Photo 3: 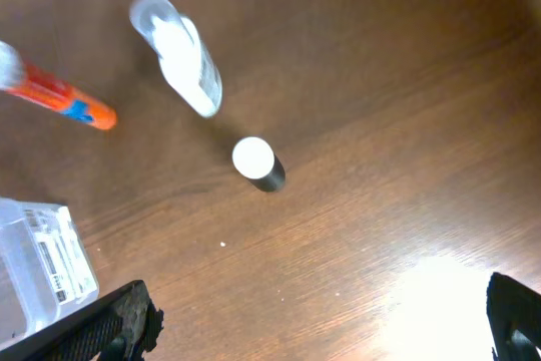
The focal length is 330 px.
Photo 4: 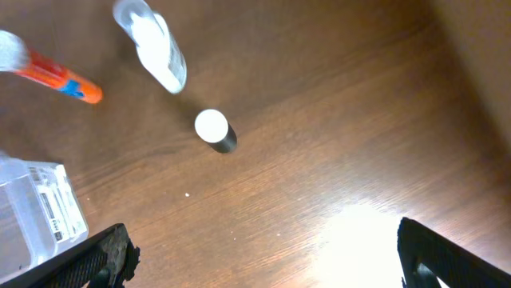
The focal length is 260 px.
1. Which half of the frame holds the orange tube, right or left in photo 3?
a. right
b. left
b
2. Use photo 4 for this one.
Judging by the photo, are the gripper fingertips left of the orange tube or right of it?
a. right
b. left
a
